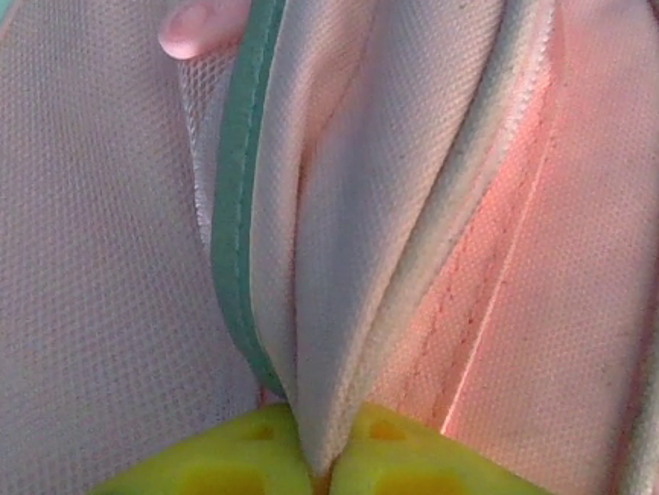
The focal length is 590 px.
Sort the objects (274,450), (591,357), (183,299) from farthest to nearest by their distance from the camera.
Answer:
1. (183,299)
2. (591,357)
3. (274,450)

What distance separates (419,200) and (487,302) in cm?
3.1

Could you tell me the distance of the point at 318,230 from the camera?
84 millimetres

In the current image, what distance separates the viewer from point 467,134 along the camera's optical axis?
8.1 centimetres

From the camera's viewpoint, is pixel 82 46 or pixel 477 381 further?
pixel 82 46

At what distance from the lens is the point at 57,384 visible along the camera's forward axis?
0.382 feet

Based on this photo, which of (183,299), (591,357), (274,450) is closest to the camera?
(274,450)

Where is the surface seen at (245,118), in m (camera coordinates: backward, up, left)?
(-0.088, 0.020, 0.013)

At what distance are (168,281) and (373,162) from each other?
0.057 metres

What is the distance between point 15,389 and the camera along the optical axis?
11.7 centimetres

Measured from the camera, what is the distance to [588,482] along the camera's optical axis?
91mm

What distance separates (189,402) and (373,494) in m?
0.055

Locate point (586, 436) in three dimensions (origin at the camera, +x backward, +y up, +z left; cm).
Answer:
(-9.3, -2.9, -4.0)

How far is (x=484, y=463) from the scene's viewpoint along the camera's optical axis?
0.072 m

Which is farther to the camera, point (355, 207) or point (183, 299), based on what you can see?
point (183, 299)

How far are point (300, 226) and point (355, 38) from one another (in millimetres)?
30

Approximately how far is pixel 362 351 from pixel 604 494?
4.5 centimetres

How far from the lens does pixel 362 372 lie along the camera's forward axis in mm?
78

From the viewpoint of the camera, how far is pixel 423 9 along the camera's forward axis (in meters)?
0.084

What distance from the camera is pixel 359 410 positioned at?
0.084 metres

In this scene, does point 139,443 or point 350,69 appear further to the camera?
point 139,443

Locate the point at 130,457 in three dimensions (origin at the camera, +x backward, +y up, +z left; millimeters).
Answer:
(-112, -40, 38)

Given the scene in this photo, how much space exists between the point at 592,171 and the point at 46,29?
0.127 m
